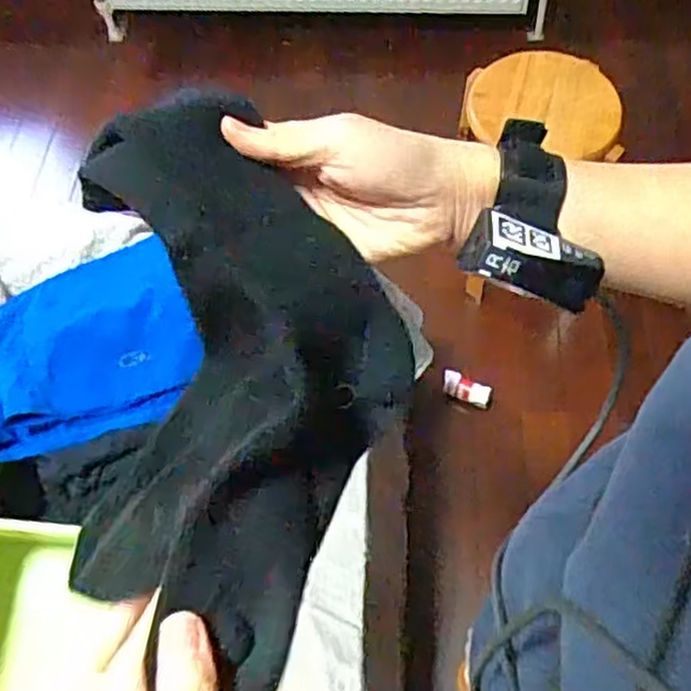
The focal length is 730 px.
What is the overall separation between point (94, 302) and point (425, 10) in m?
1.25

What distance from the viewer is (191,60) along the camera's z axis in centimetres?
190.7

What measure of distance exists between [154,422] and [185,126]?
0.49 meters

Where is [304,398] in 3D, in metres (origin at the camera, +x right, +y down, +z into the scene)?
(-0.017, 0.023, 0.338)

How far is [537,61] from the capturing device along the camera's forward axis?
4.121 ft

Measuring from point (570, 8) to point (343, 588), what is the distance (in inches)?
61.73

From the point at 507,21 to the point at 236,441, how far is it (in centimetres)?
174.6

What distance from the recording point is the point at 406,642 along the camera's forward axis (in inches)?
49.84

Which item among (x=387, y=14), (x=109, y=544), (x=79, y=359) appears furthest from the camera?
(x=387, y=14)

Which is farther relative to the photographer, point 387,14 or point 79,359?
point 387,14

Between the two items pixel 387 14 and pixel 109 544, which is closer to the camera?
pixel 109 544

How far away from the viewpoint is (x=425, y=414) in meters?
1.42

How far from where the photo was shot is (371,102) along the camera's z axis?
201.3 centimetres

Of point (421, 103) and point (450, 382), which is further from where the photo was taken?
point (421, 103)

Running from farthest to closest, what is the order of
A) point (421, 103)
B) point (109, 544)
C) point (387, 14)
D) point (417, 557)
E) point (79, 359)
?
point (421, 103)
point (387, 14)
point (417, 557)
point (79, 359)
point (109, 544)

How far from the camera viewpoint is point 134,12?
173.4cm

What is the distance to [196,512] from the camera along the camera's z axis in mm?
318

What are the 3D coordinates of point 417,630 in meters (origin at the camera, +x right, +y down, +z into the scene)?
(0.128, 0.476, 1.289)

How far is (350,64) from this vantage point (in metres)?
1.89

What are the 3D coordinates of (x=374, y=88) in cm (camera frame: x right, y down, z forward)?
(8.2, -71.1, 197.4)

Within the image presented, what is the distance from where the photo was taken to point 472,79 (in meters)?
1.28

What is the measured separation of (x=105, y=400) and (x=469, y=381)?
808 mm

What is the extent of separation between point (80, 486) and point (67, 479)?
1.5 centimetres
